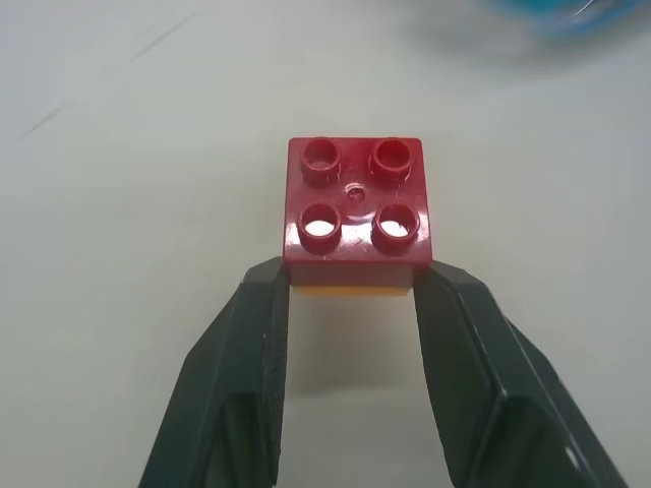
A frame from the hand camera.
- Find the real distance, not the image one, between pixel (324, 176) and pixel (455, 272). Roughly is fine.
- 4 centimetres.
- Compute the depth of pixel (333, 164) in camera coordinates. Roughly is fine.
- 10 centimetres.
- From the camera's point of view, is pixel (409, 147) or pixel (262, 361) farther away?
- Pixel (409, 147).
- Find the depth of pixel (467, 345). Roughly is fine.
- 7 centimetres.
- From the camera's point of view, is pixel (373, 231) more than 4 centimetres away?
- Yes.
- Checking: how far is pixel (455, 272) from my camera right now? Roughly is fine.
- 9 centimetres.
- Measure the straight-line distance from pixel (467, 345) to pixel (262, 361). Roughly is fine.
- 3 centimetres.
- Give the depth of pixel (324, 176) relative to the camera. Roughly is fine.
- 10 centimetres.
